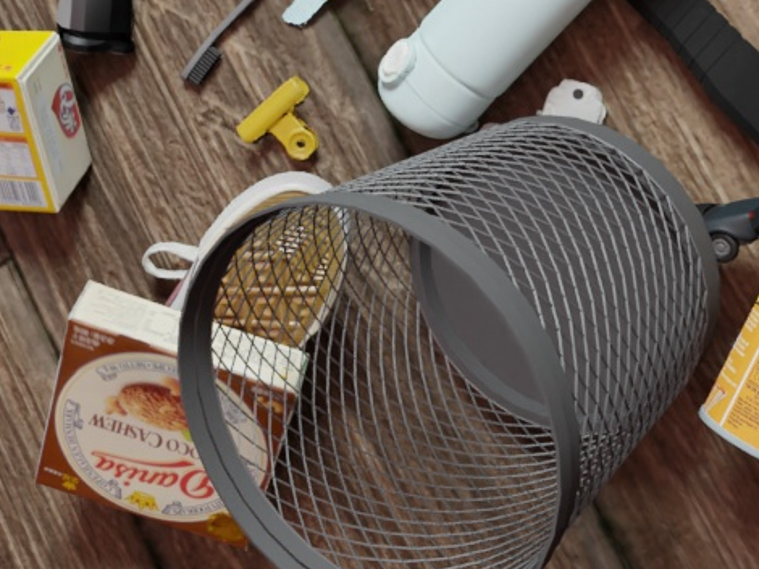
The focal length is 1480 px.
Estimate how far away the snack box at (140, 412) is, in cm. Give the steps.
Edge pixels: (55, 379), (275, 448)
Actual size ≈ 14.2 cm
Apparent size = sqrt((275 - 55)^2 + (448 - 379)^2) = 231 px
Distance from the camera = focal length * actual size / apparent size = 1480 * 14.2 / 231 = 91.0 cm
